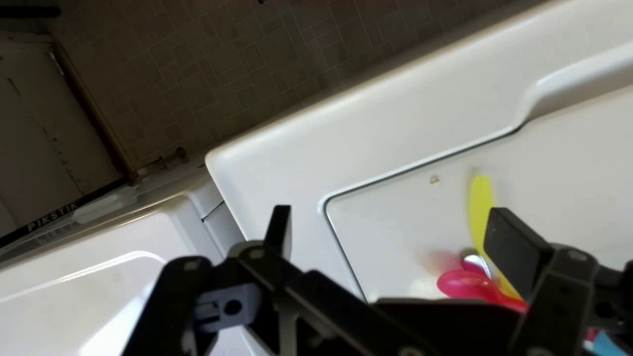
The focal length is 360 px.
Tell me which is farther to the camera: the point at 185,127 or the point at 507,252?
the point at 185,127

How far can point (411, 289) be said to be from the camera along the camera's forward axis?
34.2 cm

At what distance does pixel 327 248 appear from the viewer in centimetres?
34.9

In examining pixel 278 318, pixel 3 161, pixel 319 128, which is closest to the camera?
pixel 278 318

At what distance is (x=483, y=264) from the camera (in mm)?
313

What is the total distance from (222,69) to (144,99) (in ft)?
1.198

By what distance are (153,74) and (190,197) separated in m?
1.153

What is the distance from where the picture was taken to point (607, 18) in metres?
0.245

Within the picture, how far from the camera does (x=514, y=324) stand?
88mm

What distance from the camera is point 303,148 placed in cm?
31.9

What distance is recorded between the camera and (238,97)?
1323 millimetres

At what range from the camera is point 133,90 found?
141.3 cm

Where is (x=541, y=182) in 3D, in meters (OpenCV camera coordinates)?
(0.175, 0.002, 0.285)

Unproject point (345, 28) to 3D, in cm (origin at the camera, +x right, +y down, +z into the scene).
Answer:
(8.5, -48.4, 116.5)

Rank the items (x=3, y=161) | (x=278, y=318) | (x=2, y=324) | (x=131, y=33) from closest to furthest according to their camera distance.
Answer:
(x=278, y=318), (x=2, y=324), (x=3, y=161), (x=131, y=33)

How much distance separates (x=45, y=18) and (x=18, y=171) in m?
0.635

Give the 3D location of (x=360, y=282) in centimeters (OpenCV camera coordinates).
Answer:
(4.0, 10.0, 35.3)

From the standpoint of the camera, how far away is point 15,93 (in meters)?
1.253

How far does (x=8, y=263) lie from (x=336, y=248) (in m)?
0.451

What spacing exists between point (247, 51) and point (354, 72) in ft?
1.255

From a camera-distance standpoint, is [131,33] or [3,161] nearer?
[3,161]

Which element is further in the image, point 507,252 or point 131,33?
point 131,33

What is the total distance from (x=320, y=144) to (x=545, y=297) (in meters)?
0.240
